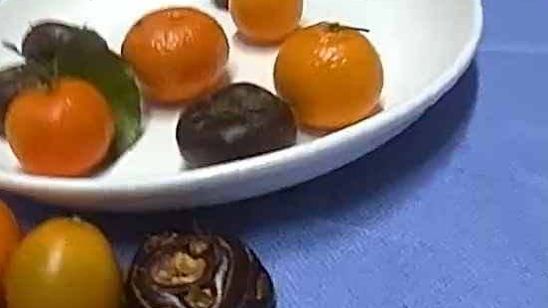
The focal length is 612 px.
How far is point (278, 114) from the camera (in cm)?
20.5
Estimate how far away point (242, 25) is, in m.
0.275
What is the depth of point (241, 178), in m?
0.177
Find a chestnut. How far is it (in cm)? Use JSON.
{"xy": [196, 291], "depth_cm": 16.9}
